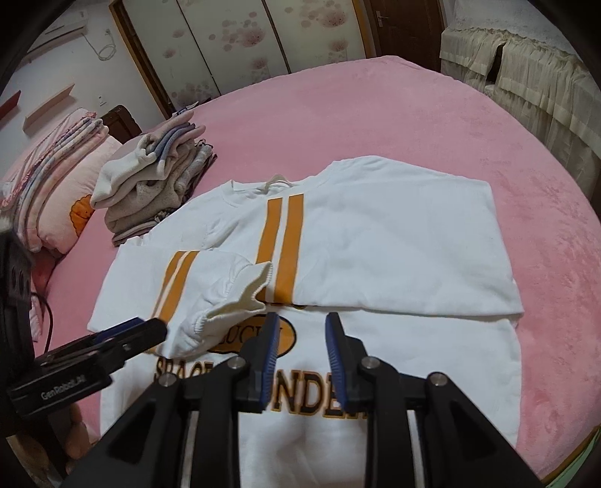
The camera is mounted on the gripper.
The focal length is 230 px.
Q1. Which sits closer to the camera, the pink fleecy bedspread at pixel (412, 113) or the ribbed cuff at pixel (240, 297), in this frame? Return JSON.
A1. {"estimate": "ribbed cuff"}

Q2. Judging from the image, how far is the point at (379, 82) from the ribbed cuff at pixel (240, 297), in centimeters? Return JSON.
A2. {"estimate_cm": 78.3}

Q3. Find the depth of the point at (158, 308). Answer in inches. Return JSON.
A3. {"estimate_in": 8.7}

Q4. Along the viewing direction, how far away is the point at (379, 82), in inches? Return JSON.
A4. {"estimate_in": 22.0}

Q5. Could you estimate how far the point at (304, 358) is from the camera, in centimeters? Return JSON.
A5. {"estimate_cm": 17.7}

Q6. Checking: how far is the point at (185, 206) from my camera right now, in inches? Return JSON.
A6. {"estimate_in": 14.1}

